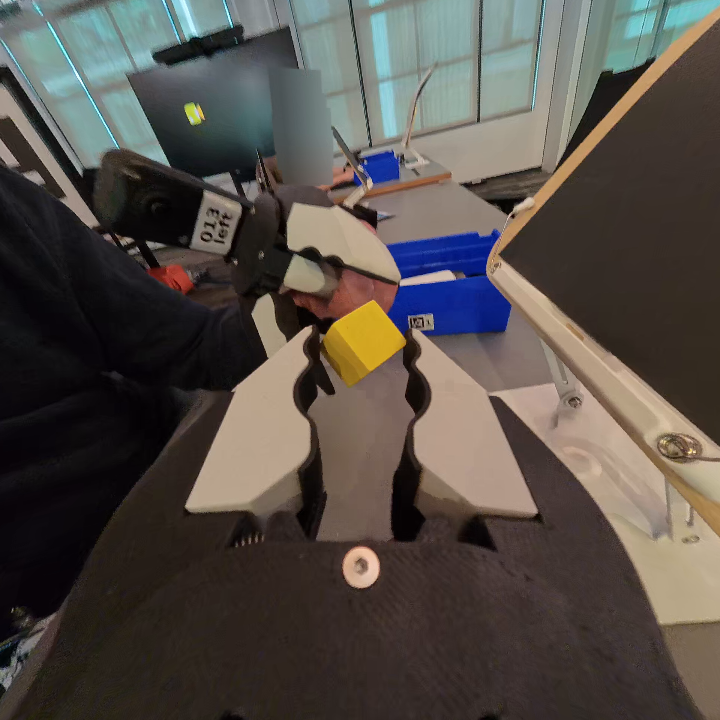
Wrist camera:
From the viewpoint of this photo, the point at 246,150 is 326.3 cm away.
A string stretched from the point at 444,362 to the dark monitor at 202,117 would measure 424.3 cm.
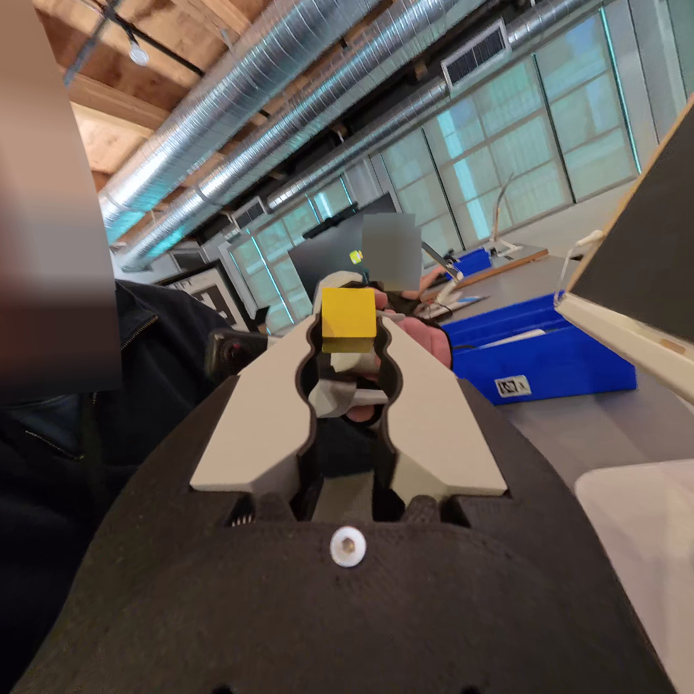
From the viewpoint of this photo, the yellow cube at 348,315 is 13.4 cm away.
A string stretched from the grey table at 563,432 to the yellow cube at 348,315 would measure 35.0 cm.
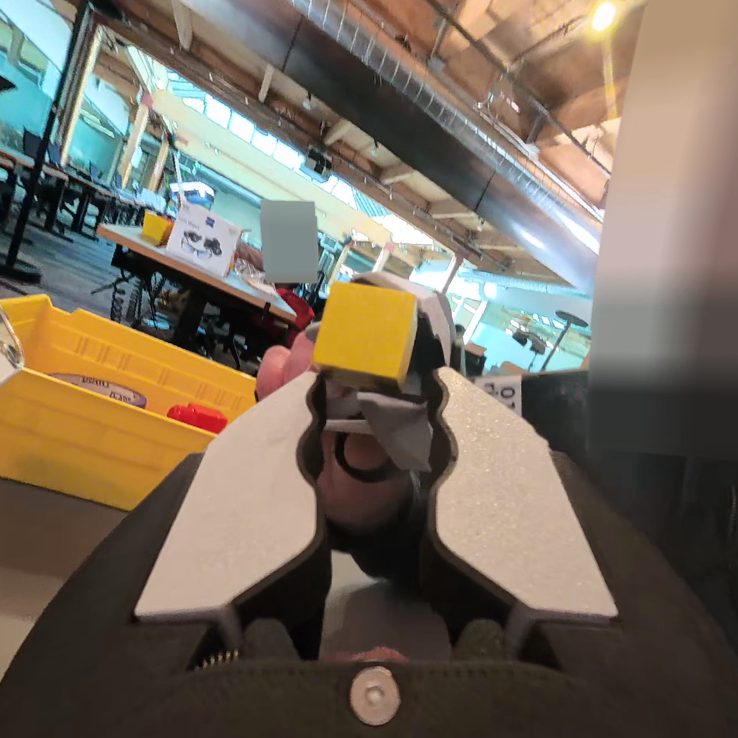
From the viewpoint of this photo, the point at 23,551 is 28.0 cm away.
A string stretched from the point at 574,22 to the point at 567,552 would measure 429.7 cm.
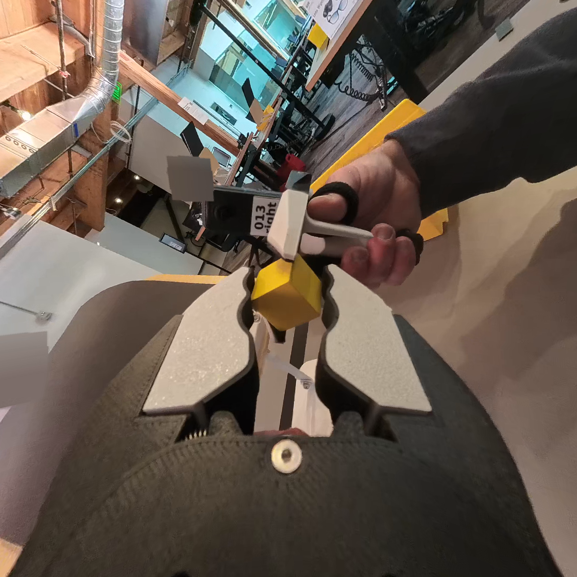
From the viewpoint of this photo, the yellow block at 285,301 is 10.8 cm away.
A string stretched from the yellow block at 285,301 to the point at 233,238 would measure 294.3 cm.
